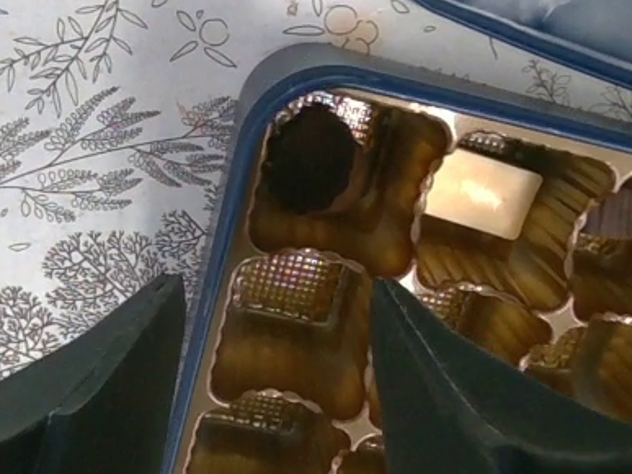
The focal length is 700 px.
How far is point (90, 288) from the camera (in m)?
0.22
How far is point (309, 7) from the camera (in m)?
0.20
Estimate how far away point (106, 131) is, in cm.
20.9
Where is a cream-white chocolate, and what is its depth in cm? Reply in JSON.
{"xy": [484, 188], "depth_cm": 20.0}
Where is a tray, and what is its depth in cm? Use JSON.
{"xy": [598, 314], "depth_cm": 18.9}
